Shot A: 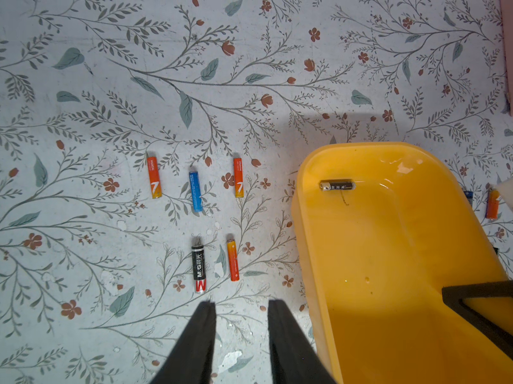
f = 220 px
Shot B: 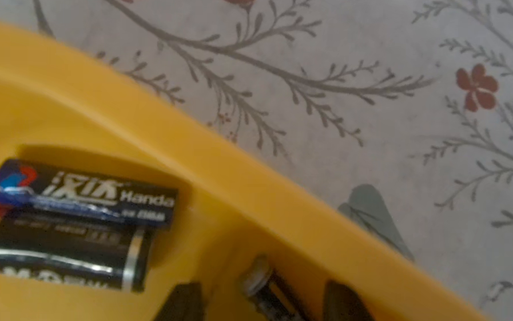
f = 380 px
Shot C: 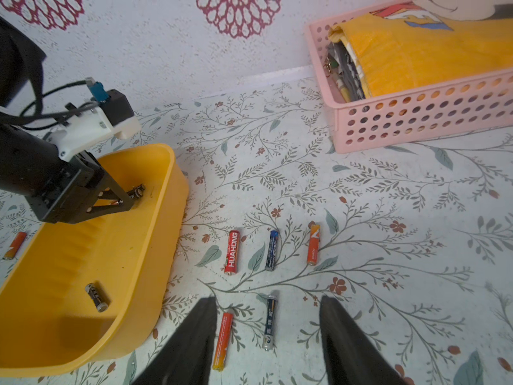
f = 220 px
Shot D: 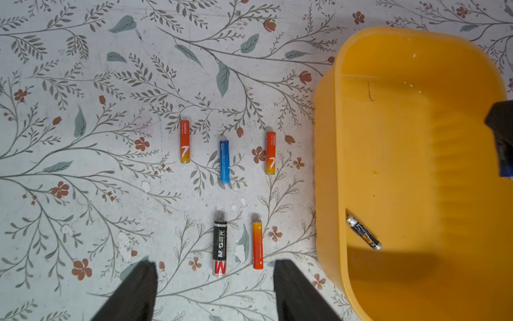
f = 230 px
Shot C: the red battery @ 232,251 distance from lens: 25.2 centimetres
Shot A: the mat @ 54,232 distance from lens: 21.5 centimetres
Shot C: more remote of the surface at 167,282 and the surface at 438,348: The surface at 167,282
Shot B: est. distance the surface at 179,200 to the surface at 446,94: 8.7 centimetres
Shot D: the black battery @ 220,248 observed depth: 22.1 centimetres
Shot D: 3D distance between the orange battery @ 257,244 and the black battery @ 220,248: 3.8 centimetres
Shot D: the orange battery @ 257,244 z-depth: 23.3 centimetres
